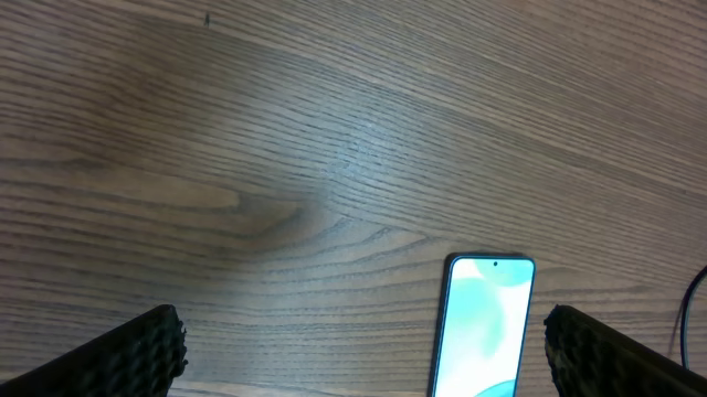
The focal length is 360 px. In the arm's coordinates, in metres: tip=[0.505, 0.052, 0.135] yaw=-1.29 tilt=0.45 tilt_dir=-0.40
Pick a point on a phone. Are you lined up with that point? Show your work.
Phone: at (487, 280)
Spot straight below the gripper: (288, 228)
Gap right in the picture: about 0.144 m
Gap up in the picture: about -0.043 m
Picture right, in the arm's axes = (cos(yaw), sin(yaw)) = (cos(-1.29), sin(-1.29)) = (0.277, -0.961)
Picture up, in the arm's axes = (-sin(yaw), cos(yaw)) = (0.961, 0.277)
Move = gap right * picture right + gap up * picture up = 0.144 * (0.277, -0.961) + (-0.043) * (0.961, 0.277) = (-0.001, -0.150) m
Goal = tip + move = (0.505, 0.052) + (-0.001, -0.150) = (0.504, -0.098) m
Length of the move = sqrt((-0.001)^2 + (-0.150)^2) = 0.150 m
Lined up (within 0.02 m)? 0.150 >= 0.02, so no
